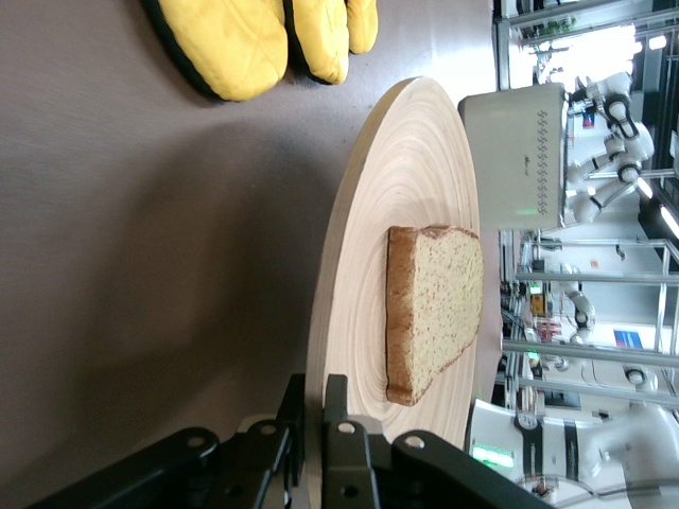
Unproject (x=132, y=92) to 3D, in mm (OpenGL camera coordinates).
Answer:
(-86, 68, -167)

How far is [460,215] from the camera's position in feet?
1.135

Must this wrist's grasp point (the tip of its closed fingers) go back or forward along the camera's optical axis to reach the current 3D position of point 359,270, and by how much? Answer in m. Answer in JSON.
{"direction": "forward", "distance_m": 0.057}

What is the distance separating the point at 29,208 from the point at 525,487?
99.9 cm

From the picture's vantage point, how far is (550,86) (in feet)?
2.153

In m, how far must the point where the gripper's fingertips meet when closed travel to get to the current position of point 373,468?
0.061

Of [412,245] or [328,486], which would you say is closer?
[328,486]

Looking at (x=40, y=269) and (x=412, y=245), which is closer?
(x=40, y=269)

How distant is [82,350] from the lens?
0.149 metres

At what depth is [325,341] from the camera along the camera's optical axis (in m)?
0.137

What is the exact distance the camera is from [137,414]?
0.558ft

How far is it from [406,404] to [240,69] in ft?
0.704

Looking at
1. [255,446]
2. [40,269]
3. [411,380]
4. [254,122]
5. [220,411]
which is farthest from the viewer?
[411,380]

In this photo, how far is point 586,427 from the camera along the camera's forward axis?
838 mm

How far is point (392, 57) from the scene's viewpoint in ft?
1.468

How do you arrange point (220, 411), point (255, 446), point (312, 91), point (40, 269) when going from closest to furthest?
point (255, 446)
point (40, 269)
point (220, 411)
point (312, 91)

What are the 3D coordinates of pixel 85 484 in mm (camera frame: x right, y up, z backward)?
(-59, -51, -93)

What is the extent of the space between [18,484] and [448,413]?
287 millimetres

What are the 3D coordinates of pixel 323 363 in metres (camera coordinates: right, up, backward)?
(-0.007, -0.035, -0.137)

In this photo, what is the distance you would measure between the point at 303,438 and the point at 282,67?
0.626ft

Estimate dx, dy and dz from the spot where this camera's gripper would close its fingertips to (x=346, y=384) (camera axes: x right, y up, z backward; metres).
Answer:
(0.012, 0.016, 0.011)

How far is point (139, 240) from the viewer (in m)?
0.171

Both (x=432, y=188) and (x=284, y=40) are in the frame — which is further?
(x=432, y=188)

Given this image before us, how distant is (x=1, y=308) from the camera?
127 millimetres

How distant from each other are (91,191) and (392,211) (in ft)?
0.521

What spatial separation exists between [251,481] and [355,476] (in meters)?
0.023

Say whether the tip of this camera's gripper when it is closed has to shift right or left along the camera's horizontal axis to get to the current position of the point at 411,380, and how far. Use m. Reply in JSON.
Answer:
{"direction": "right", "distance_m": 0.053}
